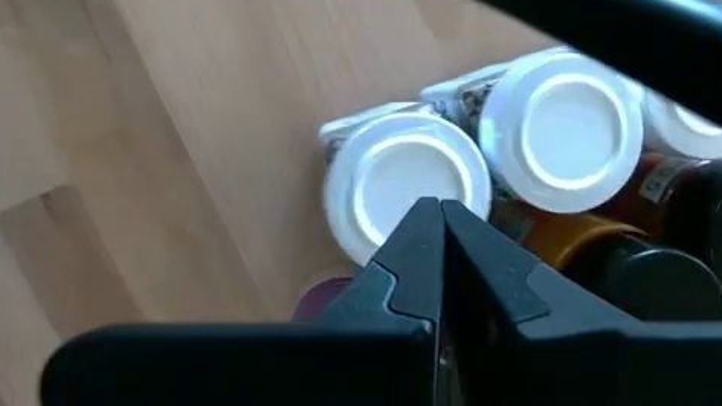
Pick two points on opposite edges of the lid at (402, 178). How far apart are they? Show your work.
Real span ≈ 4.2 cm
Edges: (326, 208), (479, 149)
Span in pixels = √((479 − 326)² + (208 − 149)²) = 164 px
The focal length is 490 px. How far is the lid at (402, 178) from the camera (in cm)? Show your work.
Distance from the camera = focal length × real span ÷ span in pixels = 490 × 4.2 ÷ 164 = 12.5 cm
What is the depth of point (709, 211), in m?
0.151
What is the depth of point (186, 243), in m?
0.270
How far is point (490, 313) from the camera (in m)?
0.067
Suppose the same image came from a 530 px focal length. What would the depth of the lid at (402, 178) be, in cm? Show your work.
Distance from the camera = focal length × real span ÷ span in pixels = 530 × 4.2 ÷ 164 = 13.6 cm
